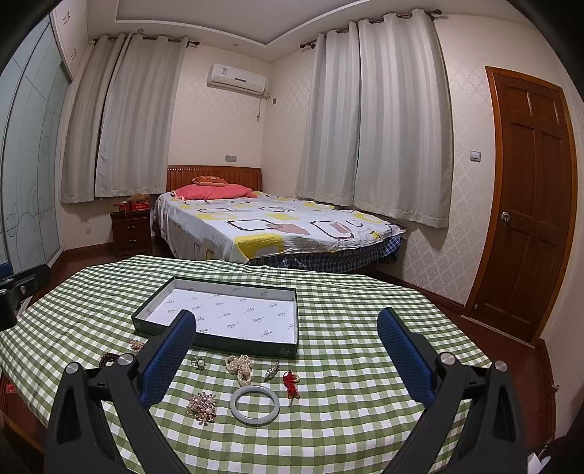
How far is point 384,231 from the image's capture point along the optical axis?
4.777 feet

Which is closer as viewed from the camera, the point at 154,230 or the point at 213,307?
the point at 213,307

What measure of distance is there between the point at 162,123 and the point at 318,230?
220.9 centimetres

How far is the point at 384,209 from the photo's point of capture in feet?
5.433

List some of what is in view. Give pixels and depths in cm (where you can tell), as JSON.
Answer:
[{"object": "brooch", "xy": [203, 402], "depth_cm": 23.8}, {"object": "bangle", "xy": [254, 405]}, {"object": "ring", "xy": [198, 362]}, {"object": "small clip", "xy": [271, 373], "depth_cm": 31.1}]

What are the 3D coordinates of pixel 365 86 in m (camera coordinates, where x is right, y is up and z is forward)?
(0.745, 1.508, 1.559)

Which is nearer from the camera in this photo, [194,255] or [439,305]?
[194,255]

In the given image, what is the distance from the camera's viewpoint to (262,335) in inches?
15.93

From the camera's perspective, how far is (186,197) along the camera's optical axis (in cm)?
205.9

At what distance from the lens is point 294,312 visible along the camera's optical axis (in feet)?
1.557

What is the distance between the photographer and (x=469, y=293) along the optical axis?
122.1cm

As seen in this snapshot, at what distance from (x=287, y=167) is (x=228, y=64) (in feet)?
5.765

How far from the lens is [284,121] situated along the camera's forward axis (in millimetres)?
2596

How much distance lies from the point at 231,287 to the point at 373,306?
0.366 m

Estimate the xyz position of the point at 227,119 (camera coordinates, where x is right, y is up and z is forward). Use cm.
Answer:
(-76.6, 175.4, 257.4)

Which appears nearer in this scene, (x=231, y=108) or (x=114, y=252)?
(x=114, y=252)

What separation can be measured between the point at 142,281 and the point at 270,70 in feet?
11.472

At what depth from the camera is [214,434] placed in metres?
0.196
